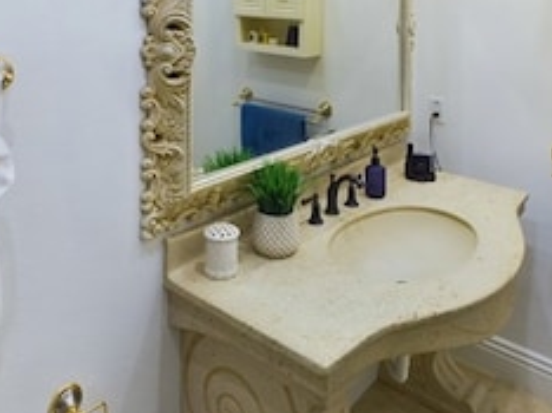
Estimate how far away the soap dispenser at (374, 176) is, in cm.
193.3
